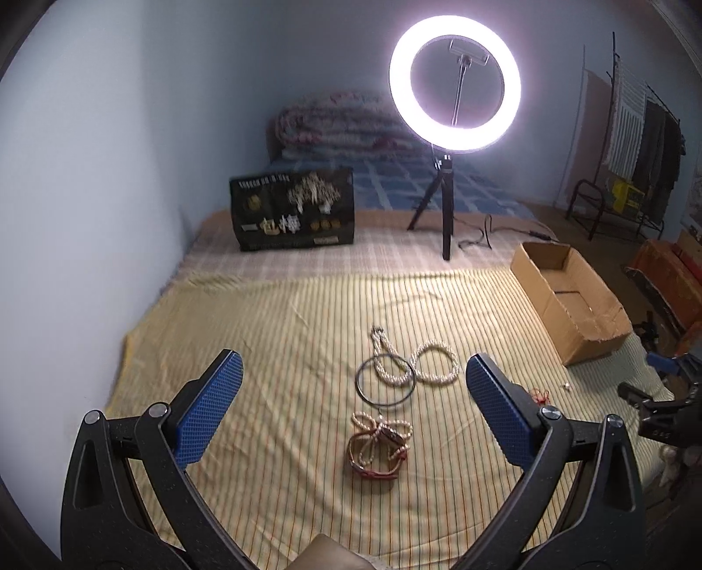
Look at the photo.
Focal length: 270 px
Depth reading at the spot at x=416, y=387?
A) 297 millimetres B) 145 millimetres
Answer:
A)
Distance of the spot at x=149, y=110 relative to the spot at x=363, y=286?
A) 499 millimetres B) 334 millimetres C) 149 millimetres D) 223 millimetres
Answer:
A)
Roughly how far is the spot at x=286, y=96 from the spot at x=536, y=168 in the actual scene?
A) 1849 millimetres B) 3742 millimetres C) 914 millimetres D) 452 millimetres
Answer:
A)
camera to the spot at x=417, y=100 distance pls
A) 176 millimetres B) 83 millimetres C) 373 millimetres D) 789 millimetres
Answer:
C)
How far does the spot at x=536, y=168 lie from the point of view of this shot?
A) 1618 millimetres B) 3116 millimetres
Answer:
A)
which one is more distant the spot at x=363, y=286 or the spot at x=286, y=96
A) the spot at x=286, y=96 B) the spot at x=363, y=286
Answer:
A)
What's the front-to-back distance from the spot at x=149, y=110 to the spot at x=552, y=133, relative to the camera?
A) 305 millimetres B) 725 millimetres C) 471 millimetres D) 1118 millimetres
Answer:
D)
